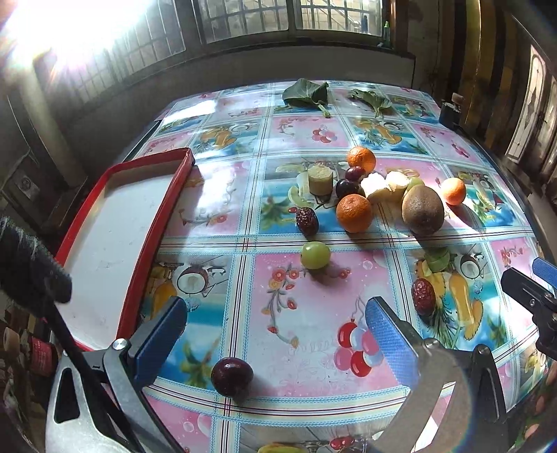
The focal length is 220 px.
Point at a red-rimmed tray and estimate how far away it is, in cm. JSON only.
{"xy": [167, 206], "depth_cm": 22.5}
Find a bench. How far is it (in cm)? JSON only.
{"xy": [296, 335], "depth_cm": 15.3}
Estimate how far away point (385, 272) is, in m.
0.174
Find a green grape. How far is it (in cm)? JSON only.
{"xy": [315, 255], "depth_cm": 17.3}
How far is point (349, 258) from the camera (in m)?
0.187
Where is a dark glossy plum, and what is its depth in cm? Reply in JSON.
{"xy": [232, 377], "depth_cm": 11.9}
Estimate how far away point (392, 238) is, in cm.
19.3
